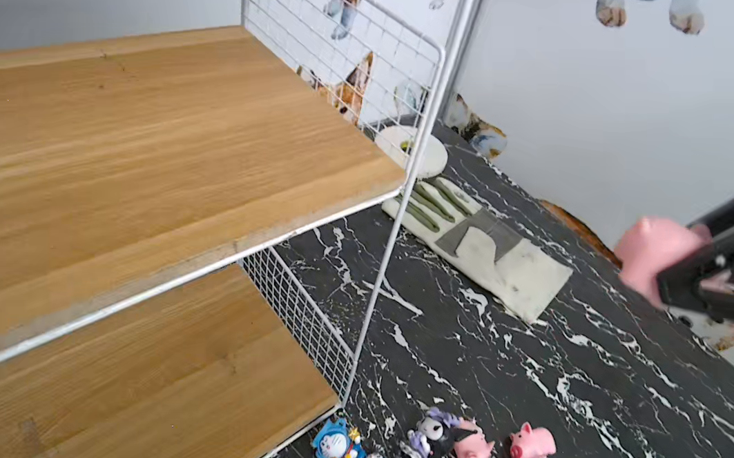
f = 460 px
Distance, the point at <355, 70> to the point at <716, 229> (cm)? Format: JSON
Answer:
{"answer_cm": 63.7}
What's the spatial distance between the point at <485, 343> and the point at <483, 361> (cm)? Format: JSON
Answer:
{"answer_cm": 2.6}
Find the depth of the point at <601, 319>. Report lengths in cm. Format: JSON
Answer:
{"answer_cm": 60.1}
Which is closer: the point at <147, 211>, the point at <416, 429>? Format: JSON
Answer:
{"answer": "point at <147, 211>"}
